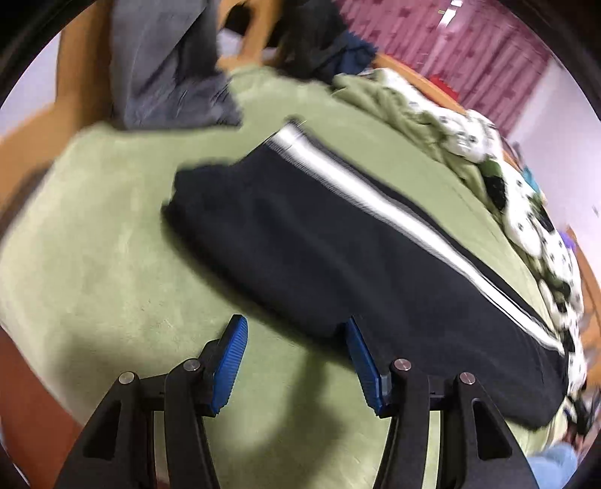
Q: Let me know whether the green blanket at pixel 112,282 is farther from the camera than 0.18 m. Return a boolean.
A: False
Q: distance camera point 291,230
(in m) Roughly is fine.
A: Approximately 0.16 m
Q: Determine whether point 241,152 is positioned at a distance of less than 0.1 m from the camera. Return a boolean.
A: False
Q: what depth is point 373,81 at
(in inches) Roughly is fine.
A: Approximately 26 in
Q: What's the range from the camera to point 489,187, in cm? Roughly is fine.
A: Approximately 59 cm
